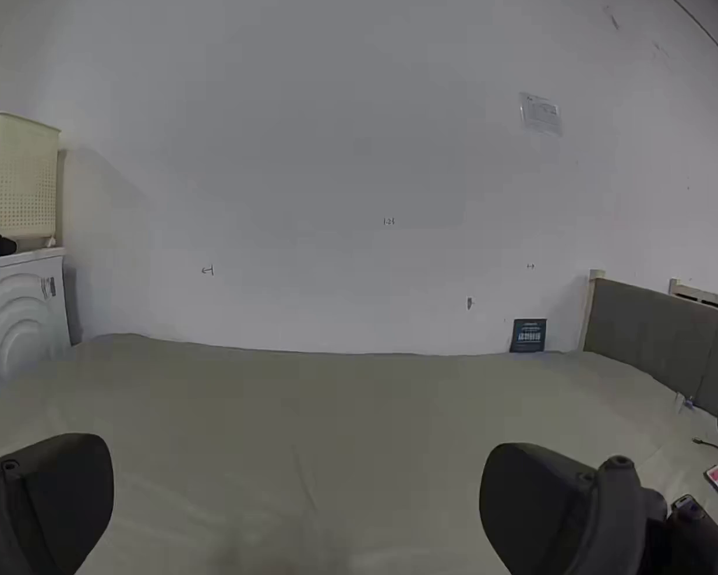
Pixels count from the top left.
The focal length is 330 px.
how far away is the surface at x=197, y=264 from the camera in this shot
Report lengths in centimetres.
108.7 centimetres.

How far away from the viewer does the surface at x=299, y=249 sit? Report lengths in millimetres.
1123 millimetres.

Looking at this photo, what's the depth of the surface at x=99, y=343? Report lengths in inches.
35.0 inches.

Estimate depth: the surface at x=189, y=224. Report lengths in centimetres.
106.0 centimetres.

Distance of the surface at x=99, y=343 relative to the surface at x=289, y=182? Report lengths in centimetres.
88.8 centimetres.

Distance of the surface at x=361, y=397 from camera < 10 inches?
No.

